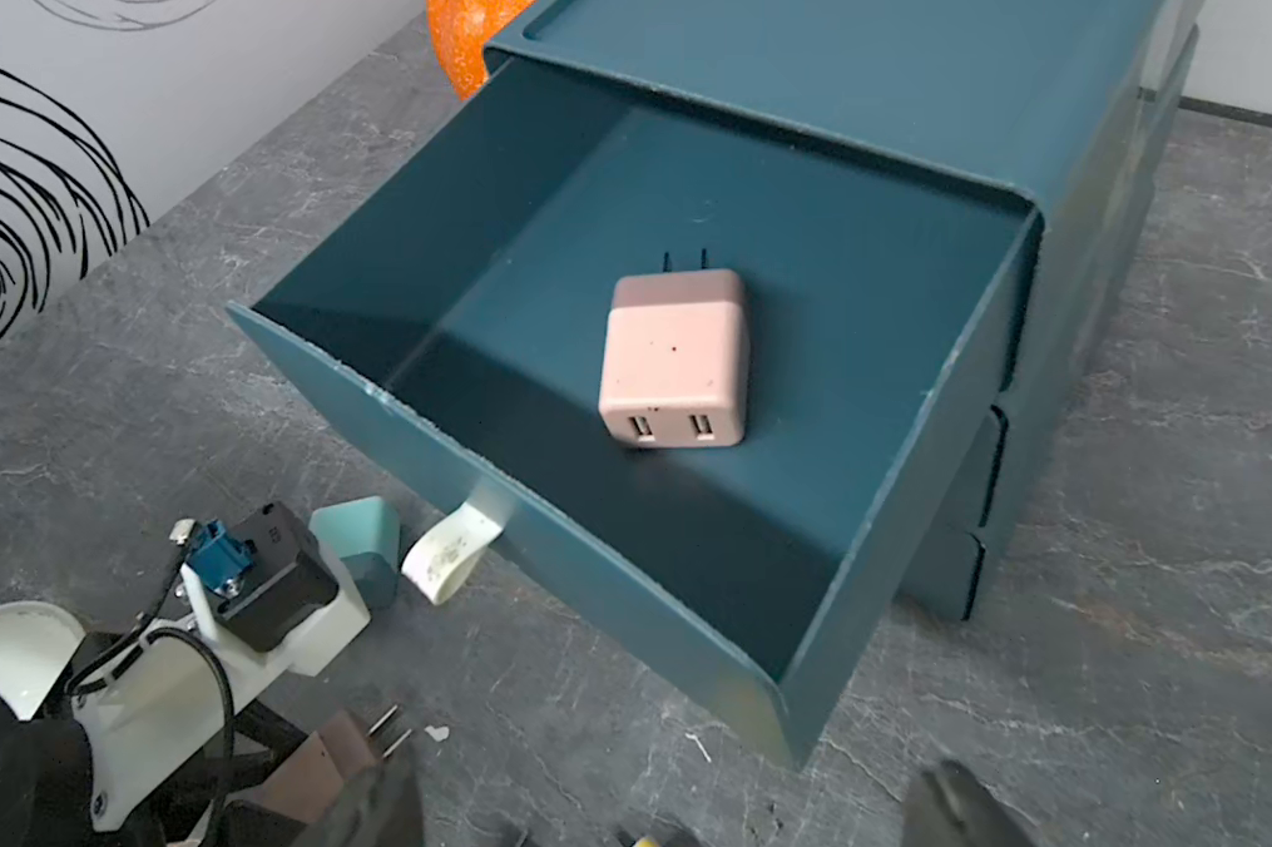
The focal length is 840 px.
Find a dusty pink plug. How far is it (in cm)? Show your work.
Pixel: (679, 331)
Opposite edges: (673, 273), (673, 447)
Size in the image = 447 − 273 = 174 px
True size ≈ 4.9 cm
Depth = focal length × true size ÷ size in the image = 840 × 4.9 ÷ 174 = 23.7 cm
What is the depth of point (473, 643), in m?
0.394
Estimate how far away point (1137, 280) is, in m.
0.450
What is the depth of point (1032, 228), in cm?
19.8
